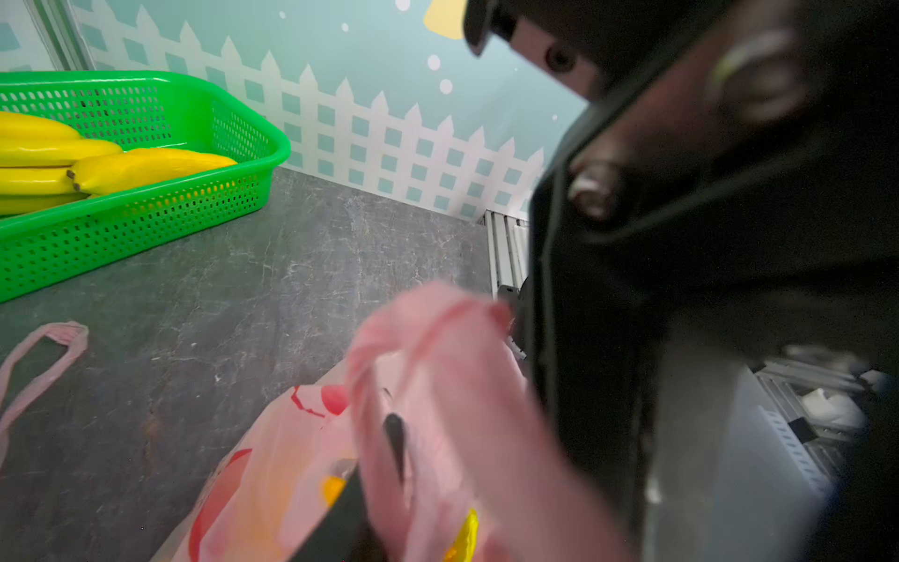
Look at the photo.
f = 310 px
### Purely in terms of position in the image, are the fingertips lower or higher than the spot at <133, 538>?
higher

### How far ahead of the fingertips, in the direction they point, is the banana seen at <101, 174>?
26.0 centimetres

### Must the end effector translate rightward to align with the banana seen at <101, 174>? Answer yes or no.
no

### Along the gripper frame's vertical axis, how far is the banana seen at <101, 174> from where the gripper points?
2.8 centimetres up

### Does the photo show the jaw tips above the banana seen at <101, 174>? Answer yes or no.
no

